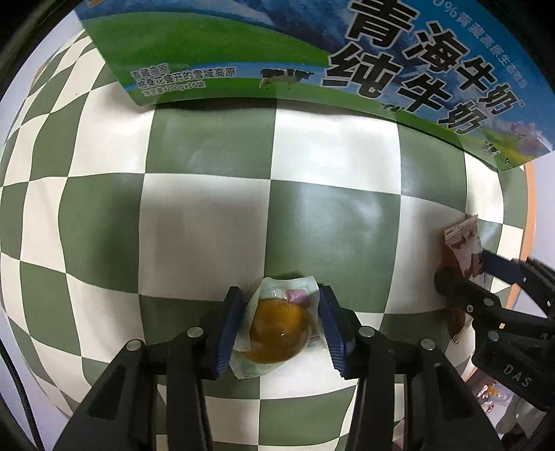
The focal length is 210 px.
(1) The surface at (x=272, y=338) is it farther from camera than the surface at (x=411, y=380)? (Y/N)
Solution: Y
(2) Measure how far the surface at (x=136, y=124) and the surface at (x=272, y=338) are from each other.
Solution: Approx. 15.9 centimeters
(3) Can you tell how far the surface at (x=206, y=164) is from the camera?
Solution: Approx. 11.7 centimeters
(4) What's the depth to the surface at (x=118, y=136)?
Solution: Approx. 10.8 centimeters
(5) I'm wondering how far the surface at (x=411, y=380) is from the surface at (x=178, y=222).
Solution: Approx. 13.7 centimeters
